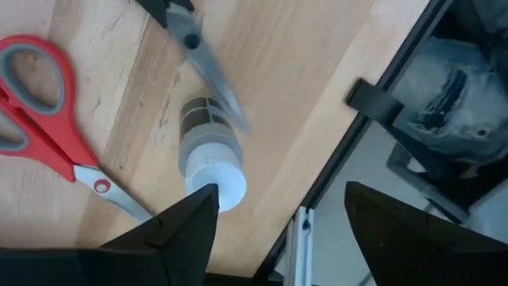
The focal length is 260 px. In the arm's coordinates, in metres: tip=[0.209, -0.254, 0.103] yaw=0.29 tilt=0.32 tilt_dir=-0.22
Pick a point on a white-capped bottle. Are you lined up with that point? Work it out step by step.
White-capped bottle: at (211, 151)
Going straight down, the gripper lands at: (232, 107)
Gap right in the image ≈ -0.026 m
Gap up in the image ≈ 0.012 m (as if seen from straight overhead; perspective puts the point's pixel below the landing spot)
Image right, in the arm's axes = (cos(yaw), sin(yaw)) = (cos(0.29), sin(0.29)) = (0.958, 0.286)
Image up, in the arm's axes = (-sin(yaw), cos(yaw)) = (-0.286, 0.958)
Move = gap right × image right + gap up × image up = -0.026 × (0.958, 0.286) + 0.012 × (-0.286, 0.958) = (-0.028, 0.004) m
Target = tip + move = (0.209, -0.254) + (-0.028, 0.004) = (0.181, -0.250) m
Length of the move = √((-0.028)² + 0.004²) = 0.028 m
Lined up (within 0.02 m)? 0.028 ≥ 0.02, so no
